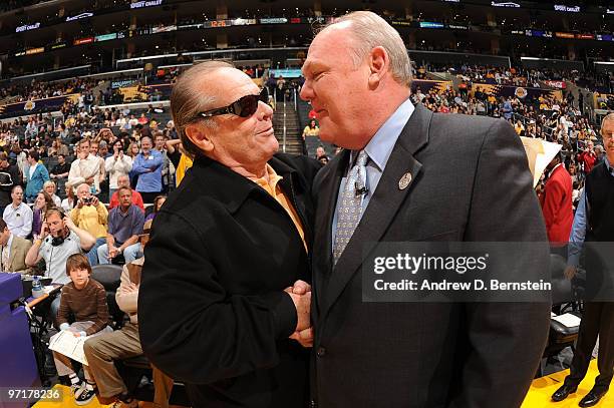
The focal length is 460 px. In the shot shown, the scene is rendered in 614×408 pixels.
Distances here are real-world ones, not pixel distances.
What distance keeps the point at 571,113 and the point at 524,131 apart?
7.03 m

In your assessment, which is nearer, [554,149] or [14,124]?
[554,149]

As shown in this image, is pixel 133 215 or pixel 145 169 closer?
pixel 133 215

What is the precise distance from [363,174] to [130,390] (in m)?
3.01

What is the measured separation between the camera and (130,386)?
135 inches

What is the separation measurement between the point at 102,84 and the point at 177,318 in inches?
1152

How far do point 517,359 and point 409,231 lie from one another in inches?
14.3

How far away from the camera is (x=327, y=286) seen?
1178 millimetres

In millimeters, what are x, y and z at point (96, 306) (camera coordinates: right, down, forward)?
(-1746, 850, 3857)

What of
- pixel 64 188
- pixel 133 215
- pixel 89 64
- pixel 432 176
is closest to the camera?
pixel 432 176

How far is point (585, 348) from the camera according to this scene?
3.30 meters

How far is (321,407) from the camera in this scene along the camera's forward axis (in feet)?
4.19

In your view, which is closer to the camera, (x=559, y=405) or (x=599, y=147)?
(x=559, y=405)

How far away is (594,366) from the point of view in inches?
151

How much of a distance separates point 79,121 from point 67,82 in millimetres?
15092

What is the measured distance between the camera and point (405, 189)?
3.58 feet

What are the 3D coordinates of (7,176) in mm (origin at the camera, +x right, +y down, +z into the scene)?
(-5159, -467, 8000)

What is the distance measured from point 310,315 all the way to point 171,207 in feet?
1.68

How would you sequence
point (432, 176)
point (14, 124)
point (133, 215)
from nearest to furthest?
1. point (432, 176)
2. point (133, 215)
3. point (14, 124)

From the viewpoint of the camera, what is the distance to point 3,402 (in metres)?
3.09

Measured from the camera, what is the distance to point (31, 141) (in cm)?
1537

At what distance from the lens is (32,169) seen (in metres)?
8.60

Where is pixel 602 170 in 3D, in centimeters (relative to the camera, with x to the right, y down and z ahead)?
(201, -22, 315)
